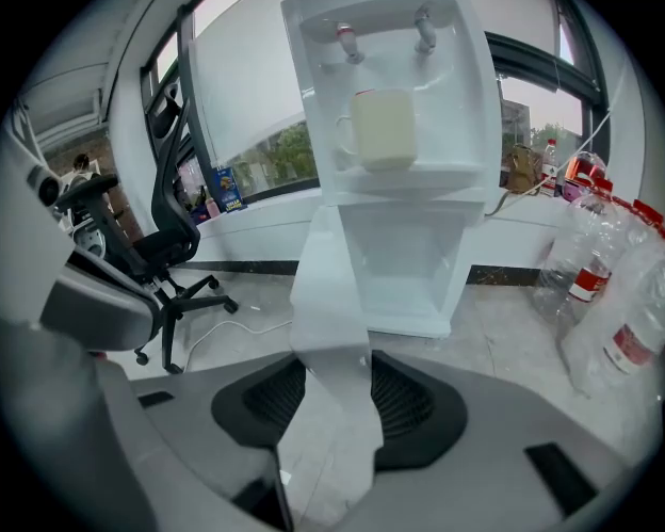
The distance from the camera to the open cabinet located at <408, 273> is 19 inches.
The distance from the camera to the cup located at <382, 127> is 6 inches.
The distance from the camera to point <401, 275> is 20 inches.
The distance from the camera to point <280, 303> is 28 inches.
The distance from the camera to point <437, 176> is 7 inches.
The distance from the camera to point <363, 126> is 6 inches.
